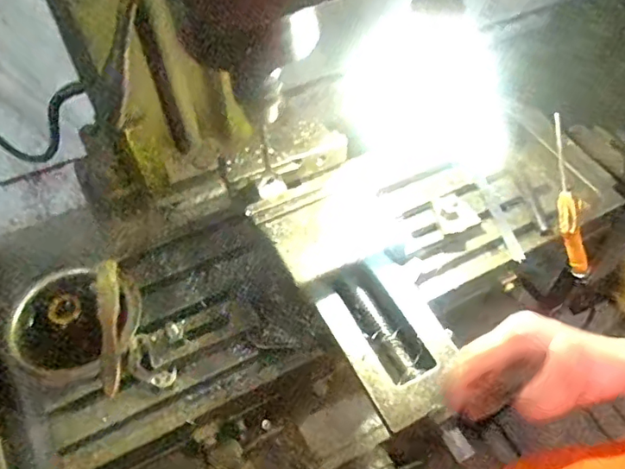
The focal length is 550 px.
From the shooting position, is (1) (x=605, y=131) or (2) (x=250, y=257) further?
(1) (x=605, y=131)

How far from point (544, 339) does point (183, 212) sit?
0.694 meters

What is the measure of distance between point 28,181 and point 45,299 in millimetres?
1237

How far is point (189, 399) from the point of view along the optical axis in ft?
1.887

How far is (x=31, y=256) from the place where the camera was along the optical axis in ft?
5.945

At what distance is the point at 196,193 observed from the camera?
964mm

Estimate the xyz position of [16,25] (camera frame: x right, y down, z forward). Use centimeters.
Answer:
(-68.3, -48.1, 138.4)

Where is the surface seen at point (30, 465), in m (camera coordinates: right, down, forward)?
(-0.274, 0.226, 0.544)

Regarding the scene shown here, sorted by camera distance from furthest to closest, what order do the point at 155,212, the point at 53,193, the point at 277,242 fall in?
the point at 53,193 > the point at 155,212 > the point at 277,242

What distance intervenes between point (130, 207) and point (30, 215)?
0.931 metres

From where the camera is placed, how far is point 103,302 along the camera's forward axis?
580 millimetres

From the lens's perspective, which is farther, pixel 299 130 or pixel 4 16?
pixel 4 16

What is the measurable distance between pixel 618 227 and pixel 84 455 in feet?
2.405

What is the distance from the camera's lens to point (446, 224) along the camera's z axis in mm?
644

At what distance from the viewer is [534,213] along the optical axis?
69.2 cm

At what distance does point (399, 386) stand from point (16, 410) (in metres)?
0.399

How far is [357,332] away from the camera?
502mm

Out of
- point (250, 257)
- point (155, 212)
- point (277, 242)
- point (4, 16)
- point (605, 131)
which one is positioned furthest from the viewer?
point (4, 16)

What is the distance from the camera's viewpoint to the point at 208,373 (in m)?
0.584

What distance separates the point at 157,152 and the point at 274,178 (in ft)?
1.463

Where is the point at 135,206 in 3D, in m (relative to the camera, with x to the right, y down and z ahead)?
(-0.299, -0.044, 0.970)

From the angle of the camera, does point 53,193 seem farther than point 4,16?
Yes

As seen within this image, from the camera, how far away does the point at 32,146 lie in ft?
5.330
